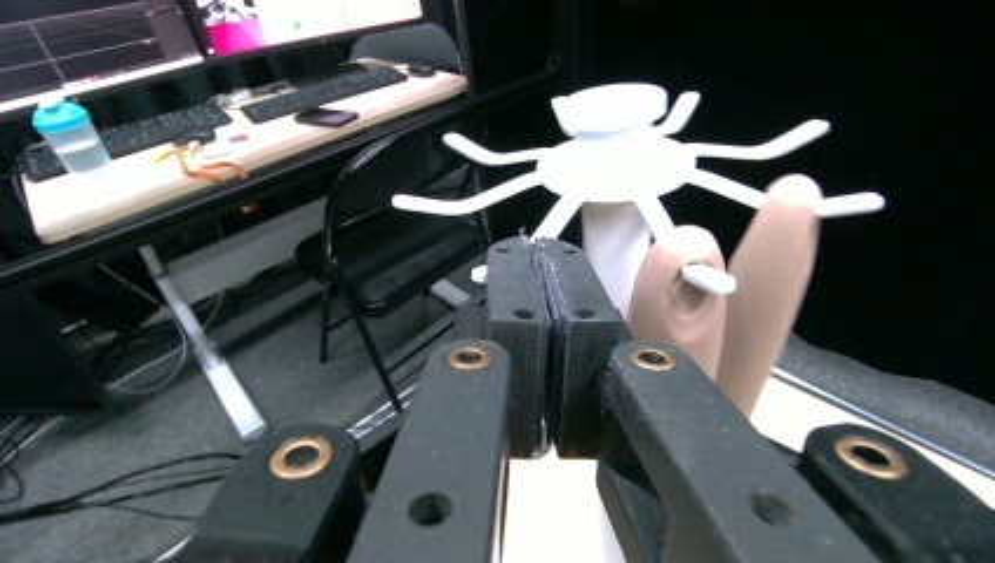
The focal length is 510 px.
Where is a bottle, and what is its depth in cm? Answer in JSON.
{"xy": [69, 134], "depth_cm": 99.4}
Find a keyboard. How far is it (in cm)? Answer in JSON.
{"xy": [317, 90], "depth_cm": 142.0}
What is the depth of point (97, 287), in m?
1.625
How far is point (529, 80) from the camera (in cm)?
135.6
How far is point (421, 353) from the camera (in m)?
1.611
